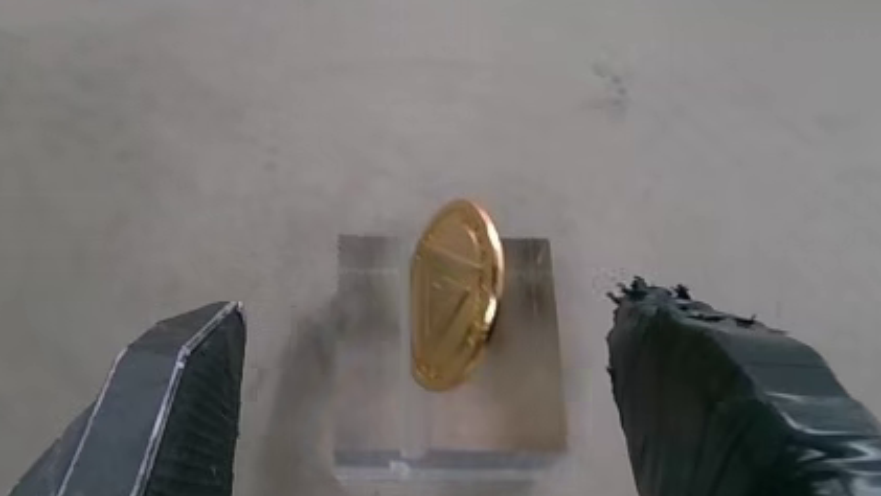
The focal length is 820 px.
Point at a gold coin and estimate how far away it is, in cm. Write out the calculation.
Pixel: (457, 268)
Opposite edges: (457, 201), (457, 384)
Span in the image = 384 - 201 = 183 px
True span: about 2.7 cm
Depth = focal length * true span / span in the image = 820 * 2.7 / 183 = 12.1 cm
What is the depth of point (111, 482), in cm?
6.6
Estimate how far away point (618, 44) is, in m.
0.157
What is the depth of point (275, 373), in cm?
12.3
